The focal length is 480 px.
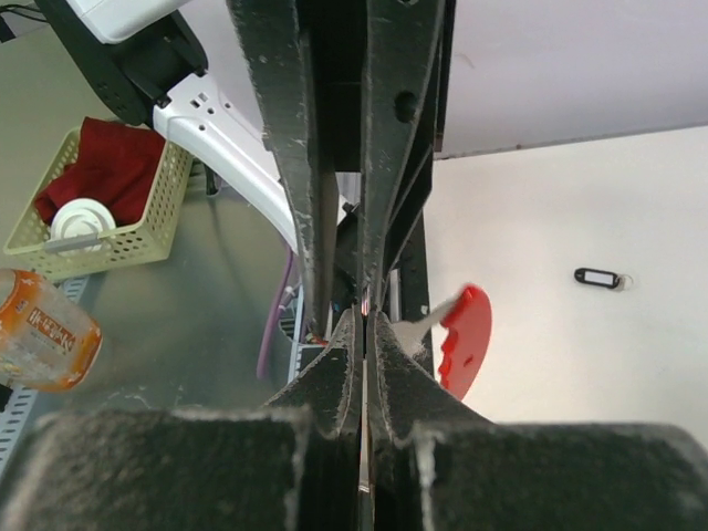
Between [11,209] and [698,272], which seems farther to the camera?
[11,209]

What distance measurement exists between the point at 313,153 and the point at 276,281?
0.496 m

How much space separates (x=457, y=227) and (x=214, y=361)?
353 mm

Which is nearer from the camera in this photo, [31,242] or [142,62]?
[142,62]

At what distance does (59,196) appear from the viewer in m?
0.723

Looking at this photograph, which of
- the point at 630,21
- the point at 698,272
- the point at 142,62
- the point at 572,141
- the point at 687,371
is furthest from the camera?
the point at 572,141

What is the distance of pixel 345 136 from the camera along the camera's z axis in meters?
0.184

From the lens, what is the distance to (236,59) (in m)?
0.670

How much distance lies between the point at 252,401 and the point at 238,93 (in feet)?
1.461

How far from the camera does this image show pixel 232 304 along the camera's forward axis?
63.4cm

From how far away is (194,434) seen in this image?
3.3 cm

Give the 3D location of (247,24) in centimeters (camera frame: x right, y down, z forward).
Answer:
(-3.1, -7.0, 13.9)

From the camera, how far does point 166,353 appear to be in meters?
0.607

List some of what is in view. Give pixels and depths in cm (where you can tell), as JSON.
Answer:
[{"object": "red strap", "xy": [464, 337]}, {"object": "bottle", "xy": [19, 321], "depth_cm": 51.4}, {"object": "black key tag", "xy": [600, 278], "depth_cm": 53.7}, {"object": "basket", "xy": [108, 204], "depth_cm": 74.0}]

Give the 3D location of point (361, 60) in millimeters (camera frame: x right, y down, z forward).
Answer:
(3, -69, 160)

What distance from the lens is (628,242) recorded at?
0.561 m

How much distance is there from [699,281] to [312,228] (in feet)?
1.743

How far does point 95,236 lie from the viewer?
653 mm
